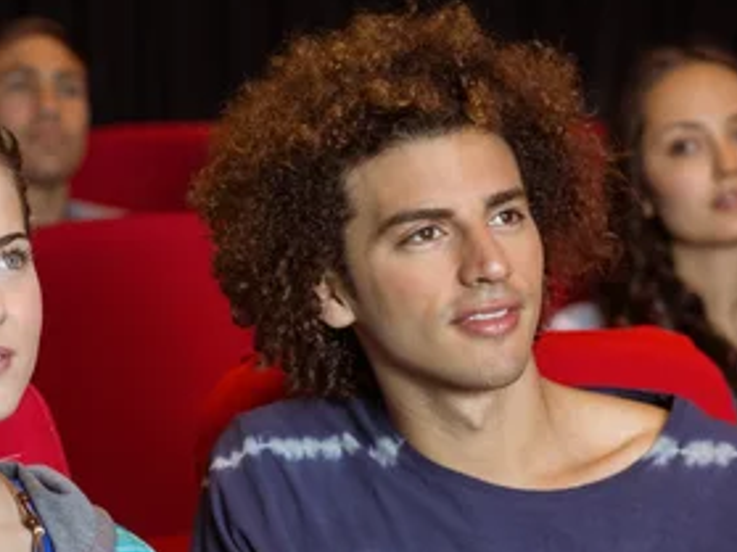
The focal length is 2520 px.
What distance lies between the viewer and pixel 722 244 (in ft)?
12.7

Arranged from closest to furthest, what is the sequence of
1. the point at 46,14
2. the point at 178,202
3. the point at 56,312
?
the point at 56,312, the point at 178,202, the point at 46,14

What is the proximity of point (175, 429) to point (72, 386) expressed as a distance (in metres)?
0.16

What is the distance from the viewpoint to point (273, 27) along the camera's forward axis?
6420 millimetres

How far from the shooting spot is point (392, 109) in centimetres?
234

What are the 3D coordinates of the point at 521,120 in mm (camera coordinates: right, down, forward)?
(148, -151, 2446)

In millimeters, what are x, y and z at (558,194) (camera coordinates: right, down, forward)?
(189, -81, 2516)

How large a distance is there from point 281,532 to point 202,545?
8 cm

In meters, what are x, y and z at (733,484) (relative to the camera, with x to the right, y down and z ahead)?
(0.33, 0.19, 2.29)

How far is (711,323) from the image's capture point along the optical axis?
382cm

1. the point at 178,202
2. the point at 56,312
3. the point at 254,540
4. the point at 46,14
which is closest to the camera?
the point at 254,540

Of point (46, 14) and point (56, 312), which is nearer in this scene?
point (56, 312)

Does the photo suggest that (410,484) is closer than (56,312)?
Yes

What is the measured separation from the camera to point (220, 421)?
2.55 m

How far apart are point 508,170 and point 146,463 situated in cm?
131

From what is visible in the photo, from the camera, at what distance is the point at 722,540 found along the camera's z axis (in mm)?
2270

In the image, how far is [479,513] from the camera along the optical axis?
2.27m

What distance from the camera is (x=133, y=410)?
3.52 meters

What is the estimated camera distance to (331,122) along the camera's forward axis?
7.77 ft

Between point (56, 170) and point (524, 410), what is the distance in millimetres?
2635

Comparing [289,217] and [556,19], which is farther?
[556,19]

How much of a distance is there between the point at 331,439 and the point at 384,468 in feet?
0.20

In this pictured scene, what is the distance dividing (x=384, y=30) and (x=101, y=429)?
1226 millimetres
